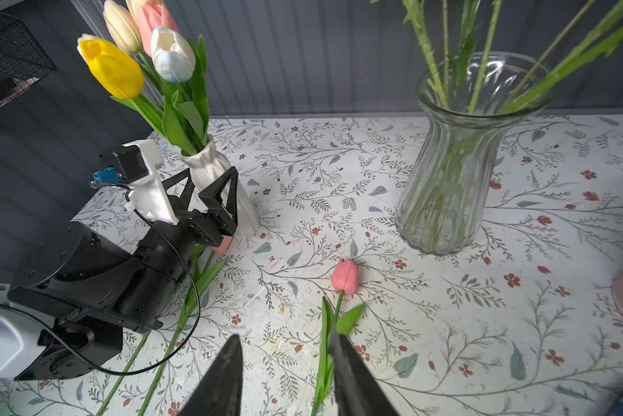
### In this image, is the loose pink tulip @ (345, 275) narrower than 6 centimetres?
yes

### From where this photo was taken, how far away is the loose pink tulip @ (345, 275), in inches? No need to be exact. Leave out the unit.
13

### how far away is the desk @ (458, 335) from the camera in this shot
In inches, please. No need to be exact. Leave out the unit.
11

